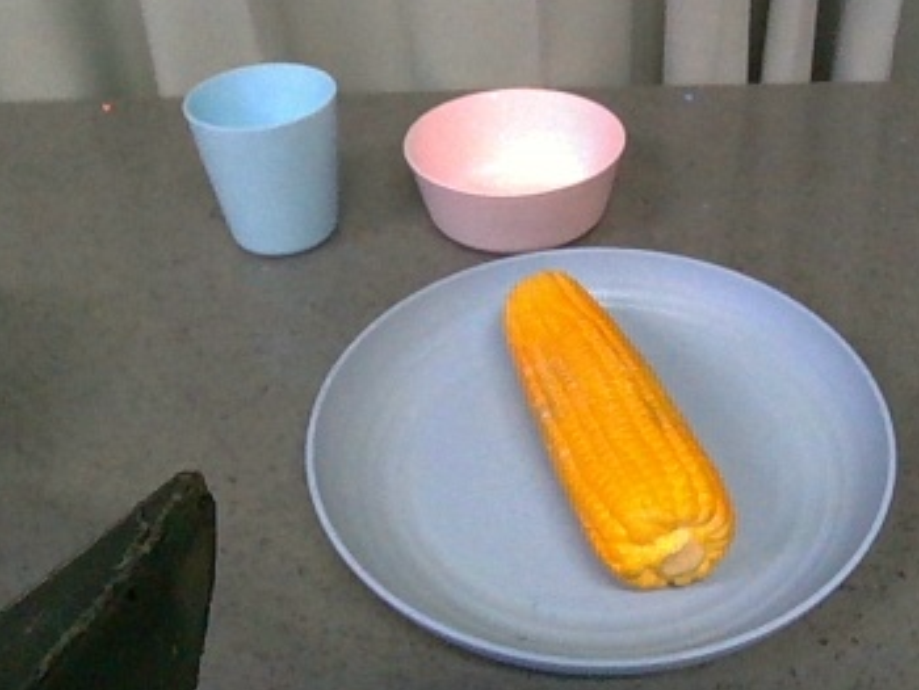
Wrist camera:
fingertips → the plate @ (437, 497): 31.2 centimeters.
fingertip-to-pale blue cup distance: 43.8 centimeters.
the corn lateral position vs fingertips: Right: 2.1 centimeters.
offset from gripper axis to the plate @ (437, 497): Left: 5.5 centimeters; down: 20.9 centimeters.
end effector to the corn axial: 18.7 centimeters.
